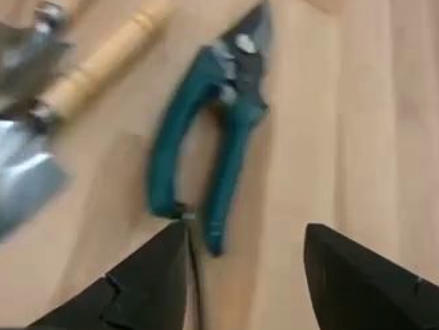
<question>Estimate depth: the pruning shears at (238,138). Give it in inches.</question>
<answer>About 8.3 in from the camera.</answer>
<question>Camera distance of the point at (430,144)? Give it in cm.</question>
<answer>Estimated at 29.0 cm.</answer>
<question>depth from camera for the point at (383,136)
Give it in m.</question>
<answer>About 0.273 m from the camera.</answer>
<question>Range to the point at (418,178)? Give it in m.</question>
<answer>0.274 m or so.</answer>
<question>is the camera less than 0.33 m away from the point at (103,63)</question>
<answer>yes</answer>
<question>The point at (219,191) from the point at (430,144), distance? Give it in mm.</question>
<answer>It comes to 168 mm.</answer>
